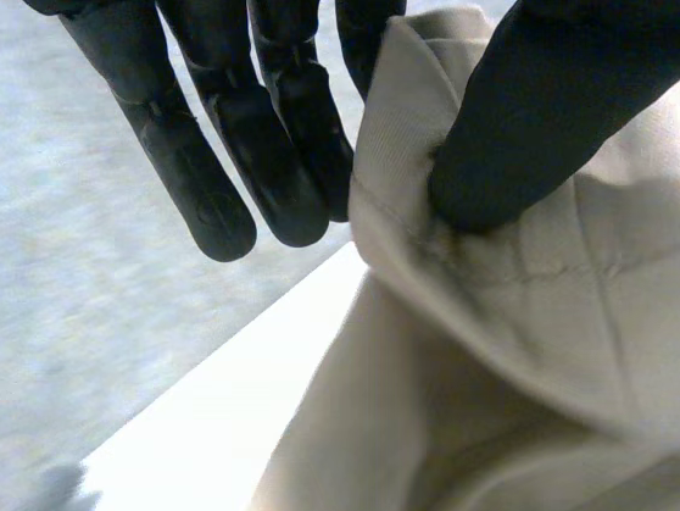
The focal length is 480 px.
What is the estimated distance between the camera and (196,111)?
587 mm

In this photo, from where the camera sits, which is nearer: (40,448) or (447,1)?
(40,448)

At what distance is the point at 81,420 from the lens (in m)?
0.542

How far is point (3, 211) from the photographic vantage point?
1.651 feet

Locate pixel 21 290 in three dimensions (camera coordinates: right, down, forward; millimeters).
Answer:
(-339, 37, 513)

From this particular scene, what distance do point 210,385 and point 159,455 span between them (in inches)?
3.56

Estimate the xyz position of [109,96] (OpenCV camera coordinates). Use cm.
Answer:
(-26.2, -18.0, 54.2)

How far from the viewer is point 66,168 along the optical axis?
52.7cm

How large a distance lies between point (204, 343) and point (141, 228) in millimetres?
158

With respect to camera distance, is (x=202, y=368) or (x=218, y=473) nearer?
(x=218, y=473)

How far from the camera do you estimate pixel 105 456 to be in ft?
1.686

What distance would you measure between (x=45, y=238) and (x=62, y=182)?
64 millimetres

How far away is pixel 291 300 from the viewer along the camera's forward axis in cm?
60.3

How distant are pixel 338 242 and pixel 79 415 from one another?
1.230ft

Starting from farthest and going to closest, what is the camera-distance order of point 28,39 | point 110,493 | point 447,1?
point 447,1
point 28,39
point 110,493

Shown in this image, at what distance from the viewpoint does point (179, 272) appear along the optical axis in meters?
0.583

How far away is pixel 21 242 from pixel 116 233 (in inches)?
3.63

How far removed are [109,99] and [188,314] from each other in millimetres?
265

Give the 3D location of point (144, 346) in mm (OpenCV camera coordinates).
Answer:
(-230, 108, 568)

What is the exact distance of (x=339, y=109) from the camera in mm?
668

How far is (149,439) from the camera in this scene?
0.480m

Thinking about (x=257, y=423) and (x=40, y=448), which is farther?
(x=40, y=448)

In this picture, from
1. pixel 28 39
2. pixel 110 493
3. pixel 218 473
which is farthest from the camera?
pixel 28 39
